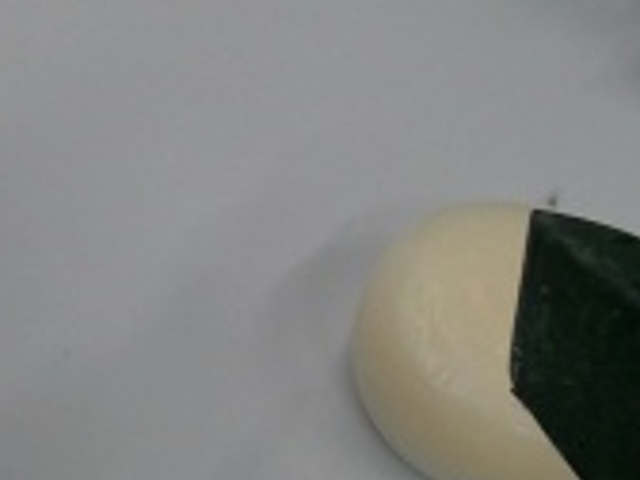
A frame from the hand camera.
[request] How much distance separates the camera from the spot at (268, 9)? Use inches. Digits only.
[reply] 11.3
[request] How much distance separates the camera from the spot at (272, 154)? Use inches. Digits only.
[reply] 9.7
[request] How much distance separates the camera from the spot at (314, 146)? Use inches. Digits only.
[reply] 9.9
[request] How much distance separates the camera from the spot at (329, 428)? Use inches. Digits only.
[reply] 7.8
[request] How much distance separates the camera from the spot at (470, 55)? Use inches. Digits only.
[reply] 11.4
